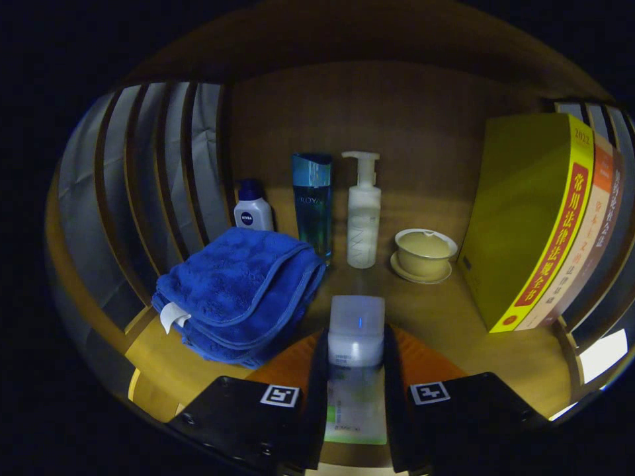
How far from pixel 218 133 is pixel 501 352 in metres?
0.520

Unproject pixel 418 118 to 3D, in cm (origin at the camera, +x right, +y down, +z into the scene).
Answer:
(12.4, -18.7, 22.5)

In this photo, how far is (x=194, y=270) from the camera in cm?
21.4

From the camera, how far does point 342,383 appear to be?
9.3 cm

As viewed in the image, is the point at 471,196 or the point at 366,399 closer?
the point at 366,399

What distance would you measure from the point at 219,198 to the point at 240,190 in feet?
0.194

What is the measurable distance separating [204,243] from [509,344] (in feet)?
1.474

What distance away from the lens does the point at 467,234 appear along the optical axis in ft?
0.881

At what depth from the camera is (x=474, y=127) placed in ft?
0.654

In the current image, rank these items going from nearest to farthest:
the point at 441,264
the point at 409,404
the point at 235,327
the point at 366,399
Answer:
the point at 409,404 → the point at 366,399 → the point at 235,327 → the point at 441,264

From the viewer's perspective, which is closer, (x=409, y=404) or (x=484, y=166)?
(x=409, y=404)

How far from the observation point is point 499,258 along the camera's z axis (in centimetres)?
17.5

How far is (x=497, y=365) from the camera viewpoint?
0.121 m

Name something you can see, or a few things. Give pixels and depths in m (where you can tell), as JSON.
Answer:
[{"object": "clear capped bottle", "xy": [356, 350]}, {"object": "pump bottle", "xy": [363, 212], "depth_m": 0.274}, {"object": "countertop", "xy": [457, 324], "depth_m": 0.188}, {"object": "cup", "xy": [424, 254], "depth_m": 0.235}]

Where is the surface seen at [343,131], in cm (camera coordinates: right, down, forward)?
(2.9, -17.0, 26.8)

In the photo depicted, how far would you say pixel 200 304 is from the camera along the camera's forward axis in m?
0.173

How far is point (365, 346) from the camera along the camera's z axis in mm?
99

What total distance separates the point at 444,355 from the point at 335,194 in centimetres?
28.2
